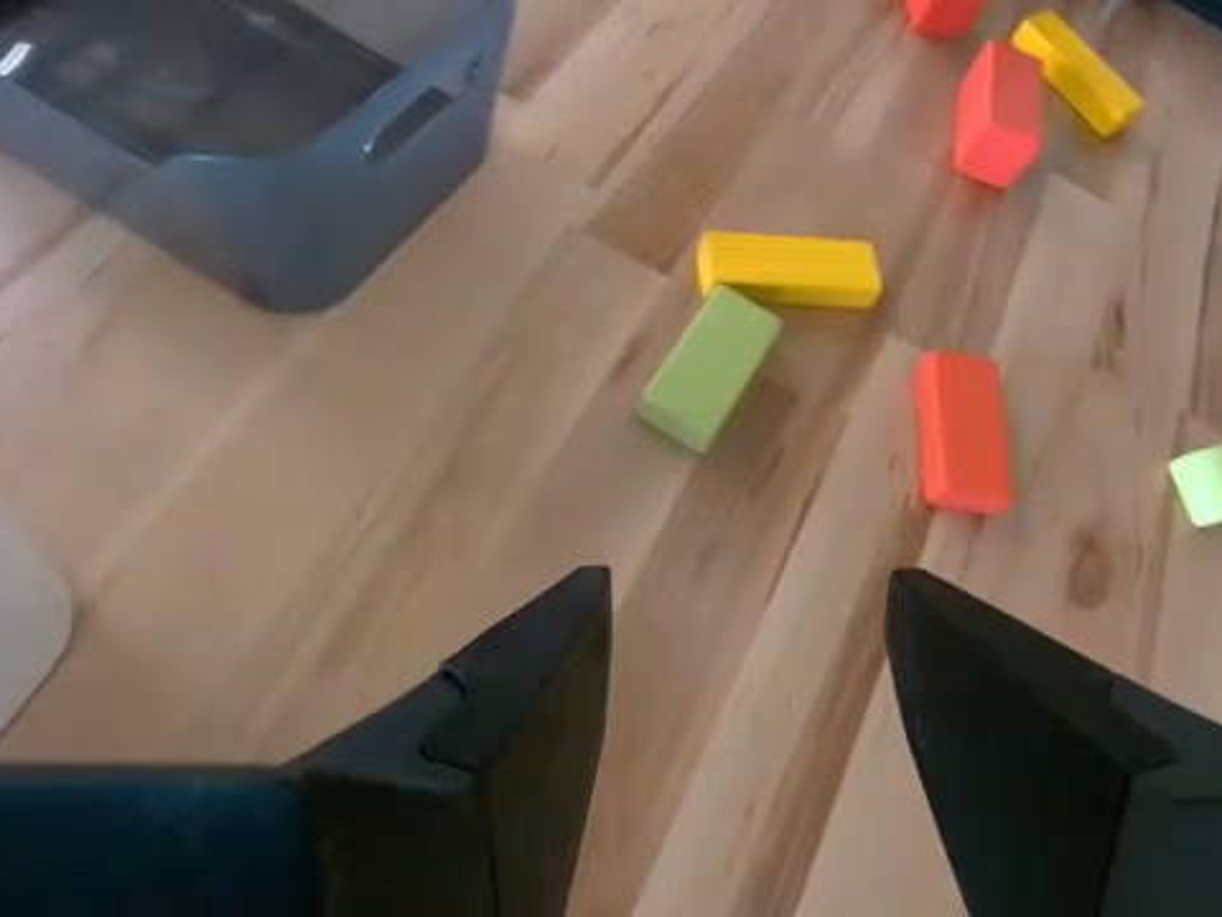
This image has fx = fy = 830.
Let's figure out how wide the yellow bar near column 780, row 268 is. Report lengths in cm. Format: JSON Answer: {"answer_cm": 2.7}
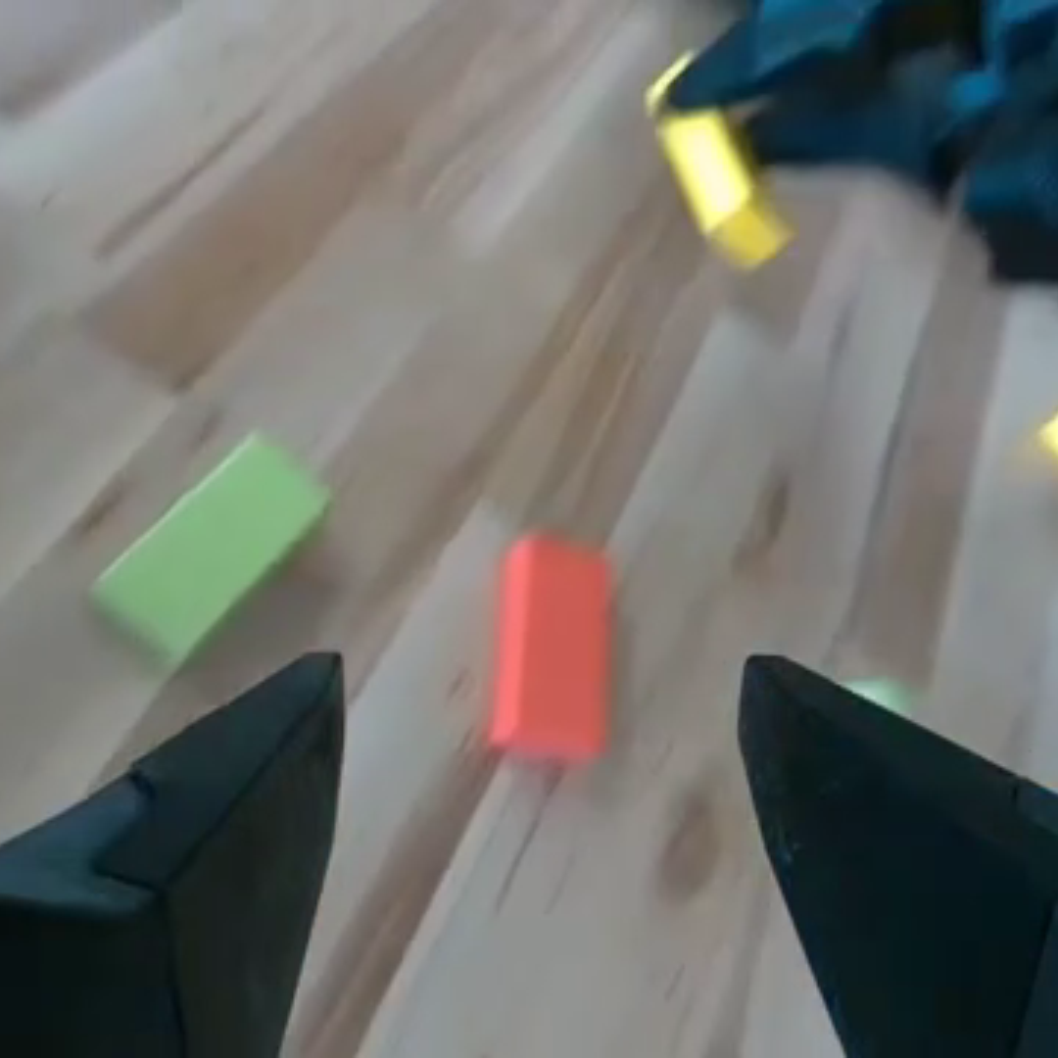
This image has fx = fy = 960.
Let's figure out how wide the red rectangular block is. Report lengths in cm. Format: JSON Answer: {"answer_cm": 3.3}
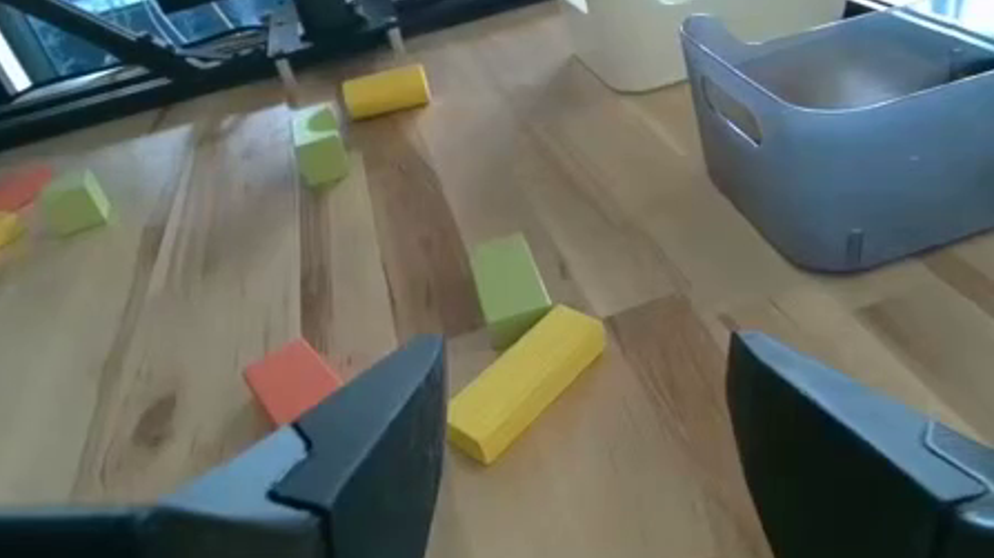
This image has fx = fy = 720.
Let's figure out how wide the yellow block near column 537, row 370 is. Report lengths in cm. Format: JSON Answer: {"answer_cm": 2.6}
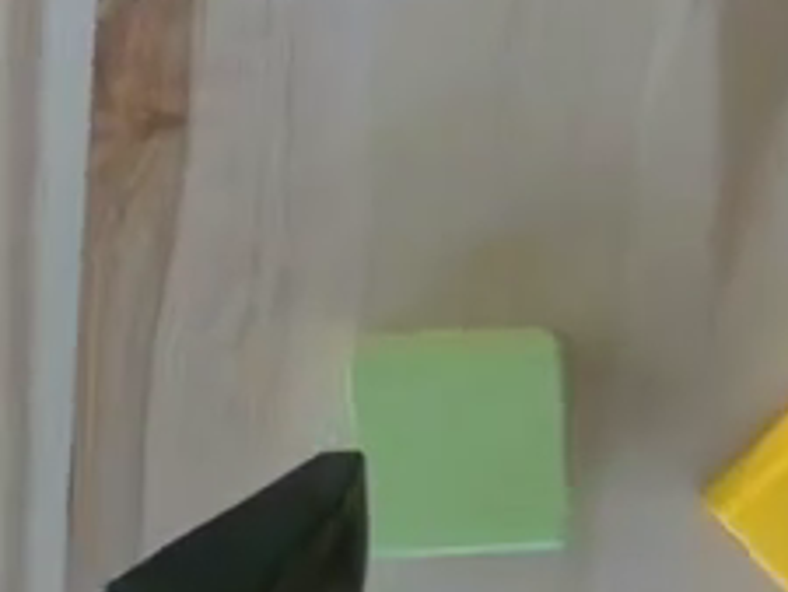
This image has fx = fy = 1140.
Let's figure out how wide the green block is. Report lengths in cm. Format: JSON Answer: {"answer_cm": 3.0}
